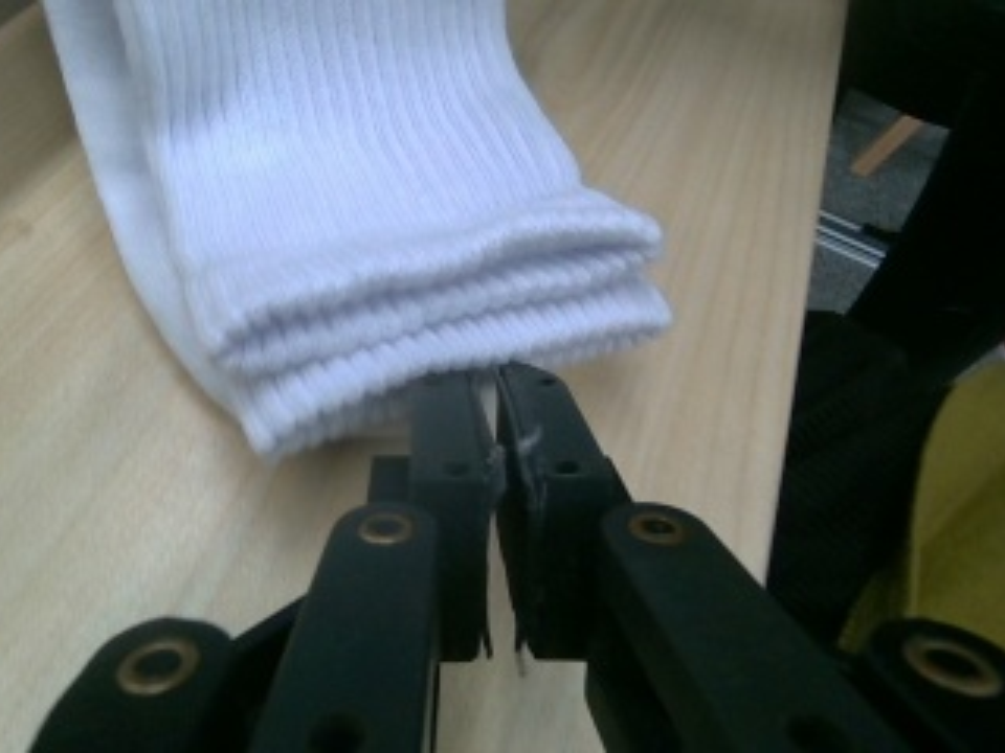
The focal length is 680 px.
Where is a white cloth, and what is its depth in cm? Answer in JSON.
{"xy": [369, 236], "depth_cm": 10.0}
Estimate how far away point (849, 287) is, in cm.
106.1
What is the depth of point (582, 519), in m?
0.071
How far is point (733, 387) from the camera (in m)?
0.143
